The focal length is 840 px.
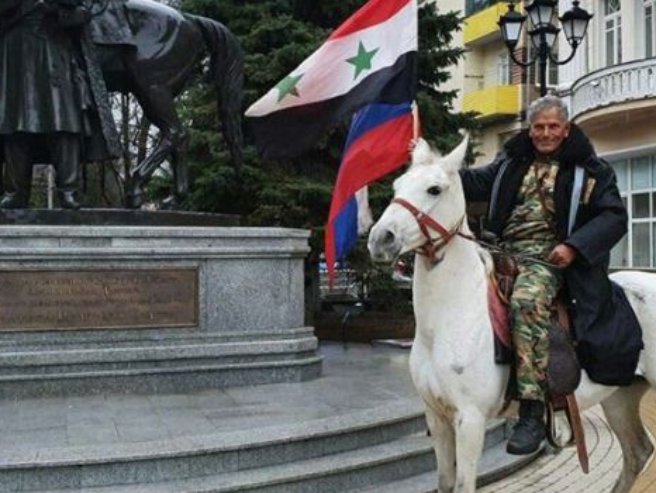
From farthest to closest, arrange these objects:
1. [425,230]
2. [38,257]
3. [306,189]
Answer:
[306,189]
[38,257]
[425,230]

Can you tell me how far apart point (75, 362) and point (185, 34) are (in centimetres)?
397

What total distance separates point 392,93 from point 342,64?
499 mm

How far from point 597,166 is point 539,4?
29.3 feet

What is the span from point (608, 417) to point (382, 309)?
10401 millimetres

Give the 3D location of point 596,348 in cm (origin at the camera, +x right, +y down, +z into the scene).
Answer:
(142, 54, 433)

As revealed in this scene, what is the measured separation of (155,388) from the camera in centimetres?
781

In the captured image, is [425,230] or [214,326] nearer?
[425,230]

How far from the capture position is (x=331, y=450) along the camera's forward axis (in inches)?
236

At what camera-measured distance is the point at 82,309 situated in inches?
308

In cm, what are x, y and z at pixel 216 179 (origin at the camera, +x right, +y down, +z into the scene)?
(-182, -110, 1401)

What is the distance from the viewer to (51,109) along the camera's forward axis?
856 cm

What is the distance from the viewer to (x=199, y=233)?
27.3 ft

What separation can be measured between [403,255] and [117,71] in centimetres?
632

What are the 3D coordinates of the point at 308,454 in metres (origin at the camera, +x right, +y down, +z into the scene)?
(-0.13, 1.45, 5.86)

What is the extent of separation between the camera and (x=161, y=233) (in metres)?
8.15

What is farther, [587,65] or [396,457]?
[587,65]

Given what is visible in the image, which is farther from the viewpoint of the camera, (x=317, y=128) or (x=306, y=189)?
(x=306, y=189)

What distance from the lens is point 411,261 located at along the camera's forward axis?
14.4ft

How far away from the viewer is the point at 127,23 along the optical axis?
9326 mm

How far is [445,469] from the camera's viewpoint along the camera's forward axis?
442 cm

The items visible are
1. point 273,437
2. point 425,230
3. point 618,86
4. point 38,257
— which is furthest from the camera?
point 618,86

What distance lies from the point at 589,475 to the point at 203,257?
409 centimetres
